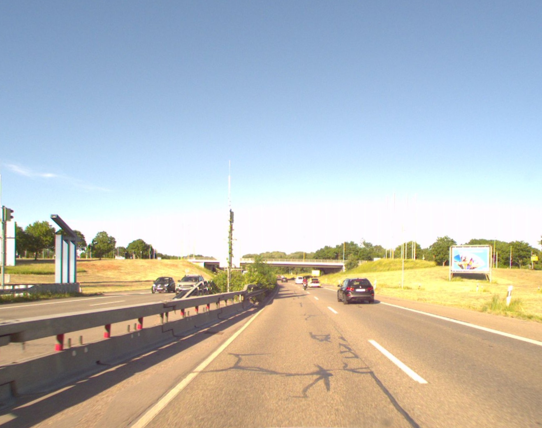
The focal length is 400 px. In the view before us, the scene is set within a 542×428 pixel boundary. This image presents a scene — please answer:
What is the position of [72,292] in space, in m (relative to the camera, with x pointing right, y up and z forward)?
(-15.06, -5.98, 30.64)

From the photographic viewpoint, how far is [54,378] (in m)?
5.45

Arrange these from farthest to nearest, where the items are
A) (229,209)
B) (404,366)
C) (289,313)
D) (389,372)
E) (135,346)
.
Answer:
(229,209) > (289,313) > (135,346) > (404,366) > (389,372)

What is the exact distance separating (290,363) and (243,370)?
3.19 ft

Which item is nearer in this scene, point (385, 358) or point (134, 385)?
point (134, 385)

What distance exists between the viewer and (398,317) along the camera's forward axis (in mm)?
14172

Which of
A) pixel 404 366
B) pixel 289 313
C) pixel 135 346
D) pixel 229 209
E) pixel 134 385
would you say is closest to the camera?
pixel 134 385

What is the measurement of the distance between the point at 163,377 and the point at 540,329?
32.8 ft

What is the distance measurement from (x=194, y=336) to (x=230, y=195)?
1655 cm

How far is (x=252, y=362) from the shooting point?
22.6ft

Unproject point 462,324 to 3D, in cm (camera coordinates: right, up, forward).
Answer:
(588, -332, 1157)

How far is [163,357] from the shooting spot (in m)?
7.28

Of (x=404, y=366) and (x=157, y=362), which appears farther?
(x=157, y=362)

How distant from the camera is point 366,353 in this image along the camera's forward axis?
7471 millimetres

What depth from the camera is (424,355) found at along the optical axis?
7.15 m

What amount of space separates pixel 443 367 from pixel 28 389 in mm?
6021

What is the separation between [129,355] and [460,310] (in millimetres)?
14401

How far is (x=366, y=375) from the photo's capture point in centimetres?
572

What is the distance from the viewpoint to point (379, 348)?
7.97 meters

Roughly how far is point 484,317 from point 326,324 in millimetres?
5640

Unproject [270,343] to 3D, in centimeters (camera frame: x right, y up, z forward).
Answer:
(0, -301, 911)

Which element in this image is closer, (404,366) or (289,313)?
(404,366)

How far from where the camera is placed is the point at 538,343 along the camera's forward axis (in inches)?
313
